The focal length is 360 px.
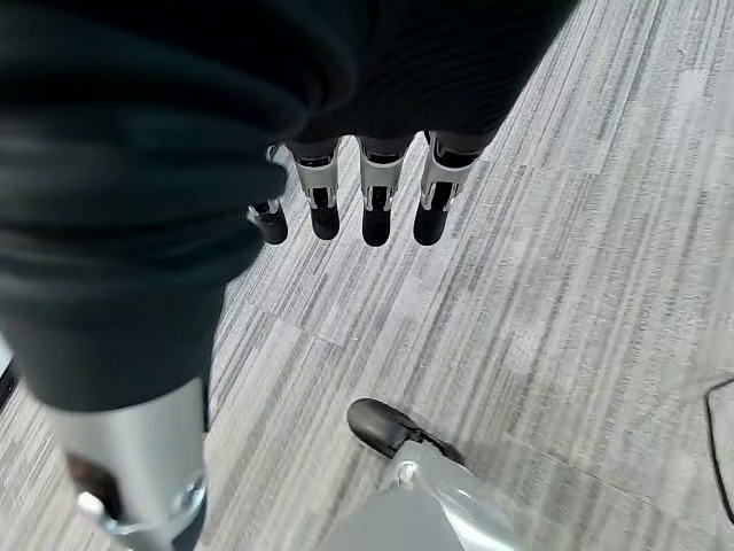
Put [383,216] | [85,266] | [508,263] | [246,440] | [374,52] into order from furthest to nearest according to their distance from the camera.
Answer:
1. [246,440]
2. [508,263]
3. [383,216]
4. [374,52]
5. [85,266]

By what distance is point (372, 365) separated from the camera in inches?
26.46

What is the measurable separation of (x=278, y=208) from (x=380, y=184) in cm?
5.1

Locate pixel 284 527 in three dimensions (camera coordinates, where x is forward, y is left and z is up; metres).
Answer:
(0.636, 0.112, -0.409)

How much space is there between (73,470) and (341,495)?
634 millimetres

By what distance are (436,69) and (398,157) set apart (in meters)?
0.06

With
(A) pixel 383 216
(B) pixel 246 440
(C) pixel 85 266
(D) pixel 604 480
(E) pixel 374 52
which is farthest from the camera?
(B) pixel 246 440

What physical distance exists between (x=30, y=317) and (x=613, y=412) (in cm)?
64.1

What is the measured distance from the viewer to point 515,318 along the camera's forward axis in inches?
23.61

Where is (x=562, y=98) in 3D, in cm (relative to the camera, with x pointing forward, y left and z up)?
(70.3, -41.6, 38.1)

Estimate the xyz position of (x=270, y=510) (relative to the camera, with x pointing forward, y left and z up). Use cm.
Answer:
(65.7, 14.3, -39.2)

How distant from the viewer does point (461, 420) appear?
0.58 m

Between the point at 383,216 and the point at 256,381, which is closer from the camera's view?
the point at 383,216

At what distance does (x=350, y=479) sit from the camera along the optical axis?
0.62 m

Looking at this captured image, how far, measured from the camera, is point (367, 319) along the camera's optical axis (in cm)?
70.7

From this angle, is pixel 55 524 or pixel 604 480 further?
pixel 55 524

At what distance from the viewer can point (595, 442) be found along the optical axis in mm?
506

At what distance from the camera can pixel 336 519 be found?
0.60 m

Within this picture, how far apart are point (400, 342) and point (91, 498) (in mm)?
615

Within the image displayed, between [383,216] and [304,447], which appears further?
[304,447]

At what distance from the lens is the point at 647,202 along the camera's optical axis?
0.58 m

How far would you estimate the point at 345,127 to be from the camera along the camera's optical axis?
95 millimetres

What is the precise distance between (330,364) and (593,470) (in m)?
0.44
